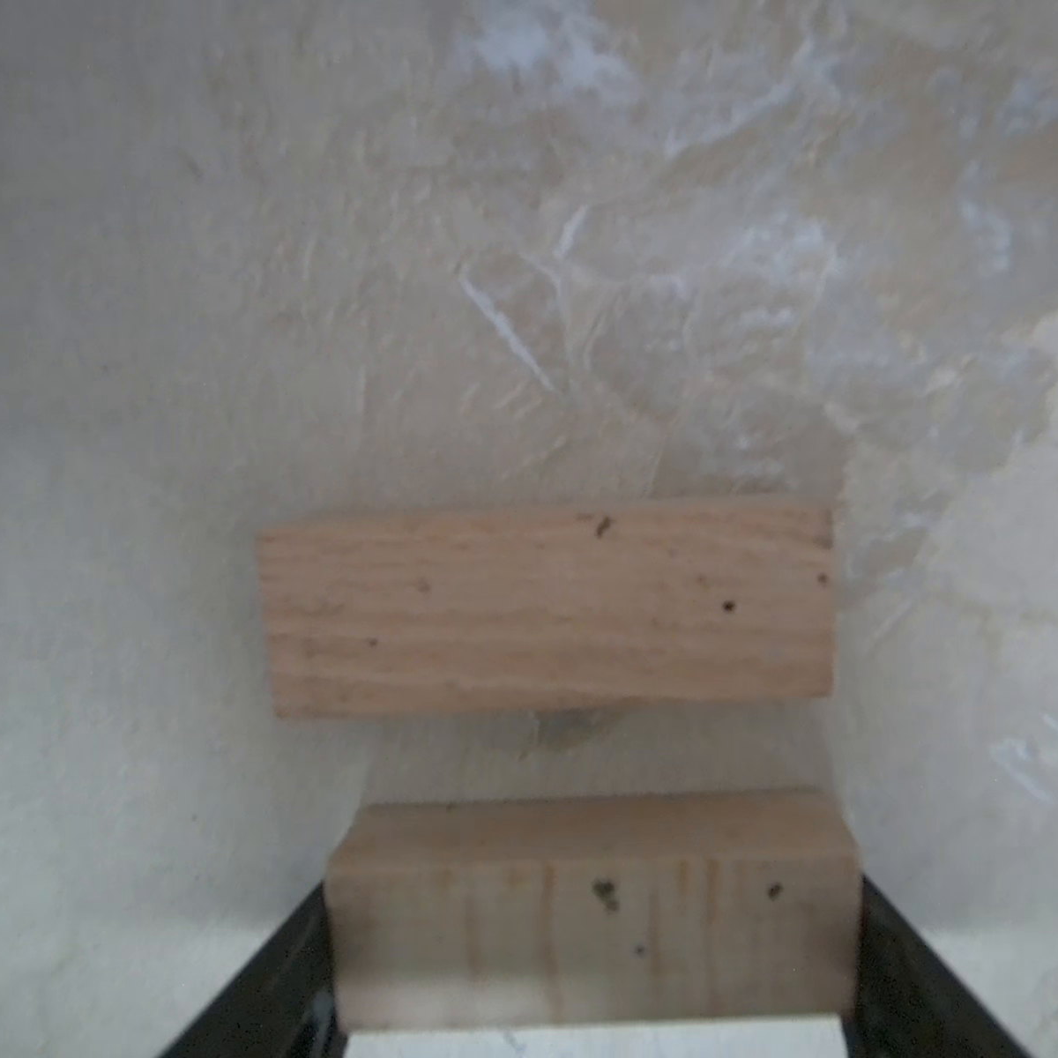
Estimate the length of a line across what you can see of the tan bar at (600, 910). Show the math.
True size ≈ 7.2 cm
Edges: (330, 921), (860, 901)
Apparent size = √((860 - 330)² + (921 - 901)²) = 530 px
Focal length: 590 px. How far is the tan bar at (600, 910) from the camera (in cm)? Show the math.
Distance from the camera = focal length · true size / apparent size = 590 · 7.2 / 530 = 8.0 cm
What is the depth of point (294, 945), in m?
0.073
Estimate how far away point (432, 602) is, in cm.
7.7
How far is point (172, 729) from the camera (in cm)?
9.6
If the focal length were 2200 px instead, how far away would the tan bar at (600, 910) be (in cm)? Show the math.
Distance from the camera = focal length · true size / apparent size = 2200 · 7.2 / 530 = 29.9 cm
